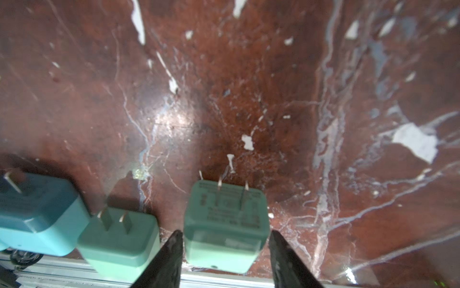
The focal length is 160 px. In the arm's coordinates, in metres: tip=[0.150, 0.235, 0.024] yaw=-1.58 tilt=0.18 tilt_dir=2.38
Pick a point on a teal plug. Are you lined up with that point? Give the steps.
Teal plug: at (37, 212)
Spot straight below the gripper: (222, 237)
Offset right in the image: about -0.099 m
Offset up in the image: about 0.018 m
Image right, in the arm's axes = (cos(yaw), sin(yaw)) = (cos(-1.58), sin(-1.58)) = (-0.009, -1.000)
Image up, in the arm's axes = (-sin(yaw), cos(yaw)) = (1.000, -0.009)
Move = offset right * image right + offset up * image up = -0.099 * (-0.009, -1.000) + 0.018 * (1.000, -0.009) = (0.019, 0.099) m
New position = tip + move = (0.150, 0.235) + (0.019, 0.099) = (0.169, 0.334) m
Length of the move = sqrt(0.019^2 + 0.099^2) = 0.101 m
Lined up (within 0.02 m)? 0.101 >= 0.02, so no
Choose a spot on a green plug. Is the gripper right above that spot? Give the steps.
Green plug: at (225, 219)
Spot straight below the gripper: (222, 237)
Offset right in the image: about 0.002 m
Offset up in the image: about 0.027 m
Image right, in the arm's axes = (cos(yaw), sin(yaw)) = (cos(-1.58), sin(-1.58)) = (-0.009, -1.000)
Image up, in the arm's axes = (-sin(yaw), cos(yaw)) = (1.000, -0.009)
Move = offset right * image right + offset up * image up = 0.002 * (-0.009, -1.000) + 0.027 * (1.000, -0.009) = (0.027, -0.002) m
New position = tip + move = (0.150, 0.235) + (0.027, -0.002) = (0.177, 0.233) m
Length of the move = sqrt(0.027^2 + (-0.002)^2) = 0.027 m
Lined up (within 0.02 m)? 0.027 >= 0.02, so no
